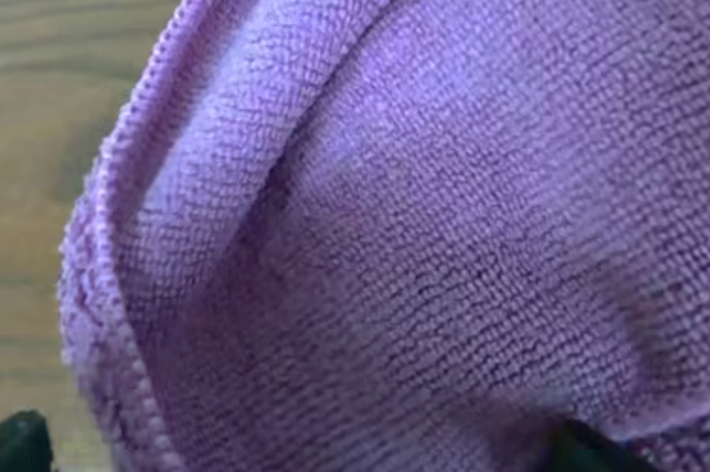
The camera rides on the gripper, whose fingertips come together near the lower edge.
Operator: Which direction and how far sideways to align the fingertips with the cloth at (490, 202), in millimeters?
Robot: 34 mm right.
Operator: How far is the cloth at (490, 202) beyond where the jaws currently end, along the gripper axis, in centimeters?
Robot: Around 2.7 cm.
